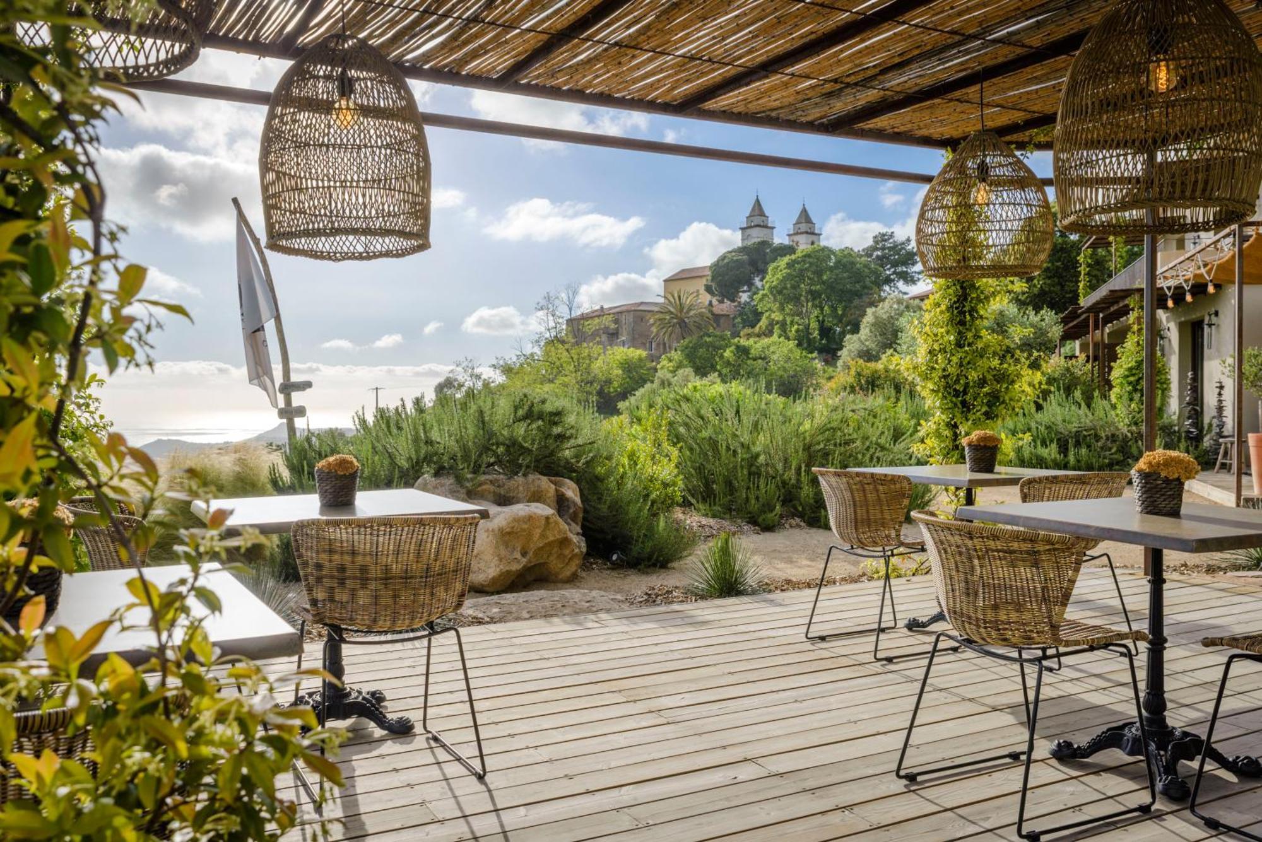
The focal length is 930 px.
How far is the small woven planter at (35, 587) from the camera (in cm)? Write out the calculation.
Endpoints: (60, 569), (15, 629)
Actual size ≈ 15.1 cm
Apparent size = √((60 − 15)² + (629 − 569)²) = 75 px
Depth = focal length × actual size / apparent size = 930 × 15.1 / 75 = 187.2 cm
